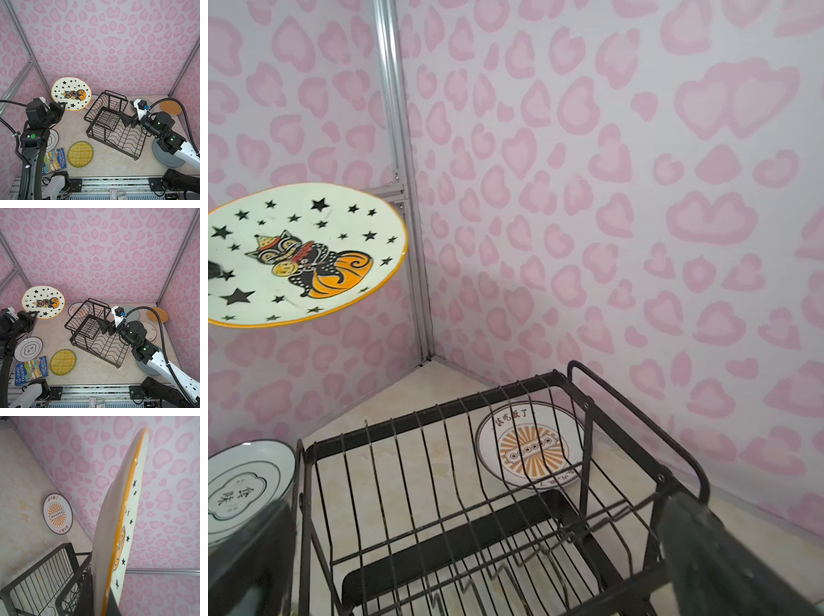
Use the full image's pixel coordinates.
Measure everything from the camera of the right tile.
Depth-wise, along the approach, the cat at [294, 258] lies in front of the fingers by 30 centimeters.
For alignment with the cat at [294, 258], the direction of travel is left.
